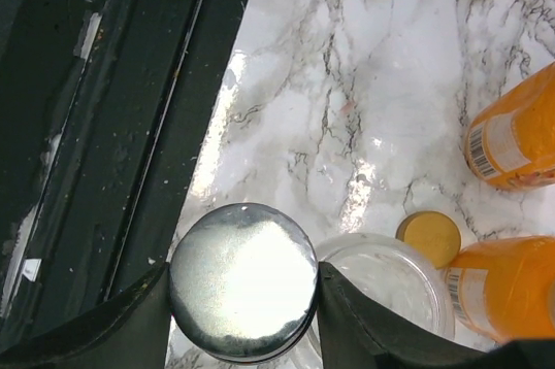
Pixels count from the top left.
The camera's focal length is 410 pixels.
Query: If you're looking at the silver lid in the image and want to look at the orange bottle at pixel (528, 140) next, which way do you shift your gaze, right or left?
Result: right
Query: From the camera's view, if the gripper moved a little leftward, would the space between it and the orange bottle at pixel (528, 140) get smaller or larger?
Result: larger
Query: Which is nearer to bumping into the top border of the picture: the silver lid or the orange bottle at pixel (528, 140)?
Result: the orange bottle
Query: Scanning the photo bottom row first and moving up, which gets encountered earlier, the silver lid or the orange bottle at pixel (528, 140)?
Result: the silver lid
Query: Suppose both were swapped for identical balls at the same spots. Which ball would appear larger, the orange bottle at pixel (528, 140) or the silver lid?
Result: the silver lid
